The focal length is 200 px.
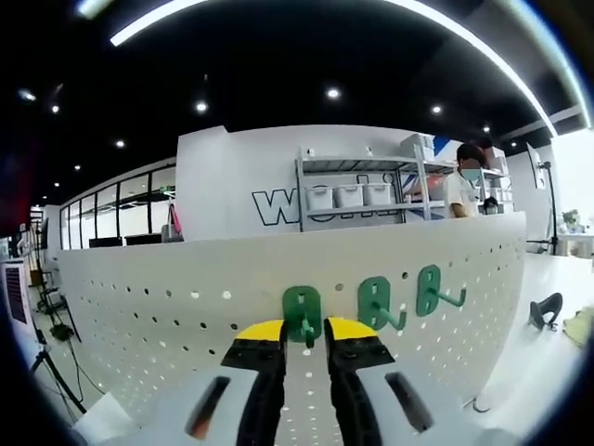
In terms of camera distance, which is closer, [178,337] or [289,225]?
[178,337]

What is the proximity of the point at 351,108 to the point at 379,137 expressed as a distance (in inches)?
25.31

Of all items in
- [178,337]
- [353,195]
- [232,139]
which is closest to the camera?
[178,337]

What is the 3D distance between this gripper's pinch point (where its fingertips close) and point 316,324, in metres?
0.021

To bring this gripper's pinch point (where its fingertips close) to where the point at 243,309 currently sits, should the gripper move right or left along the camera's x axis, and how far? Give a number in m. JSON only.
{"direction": "left", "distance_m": 0.038}

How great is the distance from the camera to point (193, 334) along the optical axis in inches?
4.75

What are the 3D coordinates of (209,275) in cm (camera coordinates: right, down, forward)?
(-6.3, 3.3, 12.1)

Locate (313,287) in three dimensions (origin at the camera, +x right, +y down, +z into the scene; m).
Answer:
(0.007, 0.039, 0.125)

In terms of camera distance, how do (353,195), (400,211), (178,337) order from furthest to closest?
(400,211) → (353,195) → (178,337)

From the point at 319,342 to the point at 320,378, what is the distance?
4.1 cm

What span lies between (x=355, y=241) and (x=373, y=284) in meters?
0.034

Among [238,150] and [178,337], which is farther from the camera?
[238,150]

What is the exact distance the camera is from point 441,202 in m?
2.146

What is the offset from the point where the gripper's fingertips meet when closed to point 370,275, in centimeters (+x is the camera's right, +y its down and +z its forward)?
(5.0, -1.7, 0.3)

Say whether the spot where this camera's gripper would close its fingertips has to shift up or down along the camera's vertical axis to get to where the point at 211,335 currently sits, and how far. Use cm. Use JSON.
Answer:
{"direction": "down", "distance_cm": 3.2}

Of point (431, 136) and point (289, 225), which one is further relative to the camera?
point (431, 136)

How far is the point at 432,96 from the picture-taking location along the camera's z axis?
1.897m

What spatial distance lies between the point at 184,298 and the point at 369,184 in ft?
7.016

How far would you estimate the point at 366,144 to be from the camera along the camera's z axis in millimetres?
2623

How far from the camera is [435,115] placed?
229.4cm

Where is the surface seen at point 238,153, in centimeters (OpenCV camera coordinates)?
(-86.0, -100.8, 244.8)

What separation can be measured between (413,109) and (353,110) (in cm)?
100.4

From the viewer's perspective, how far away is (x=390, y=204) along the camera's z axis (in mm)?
2029

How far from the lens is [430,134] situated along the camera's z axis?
9.018 ft

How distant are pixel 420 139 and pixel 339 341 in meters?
2.858

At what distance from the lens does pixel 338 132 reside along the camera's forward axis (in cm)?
258.5

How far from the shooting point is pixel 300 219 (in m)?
2.563
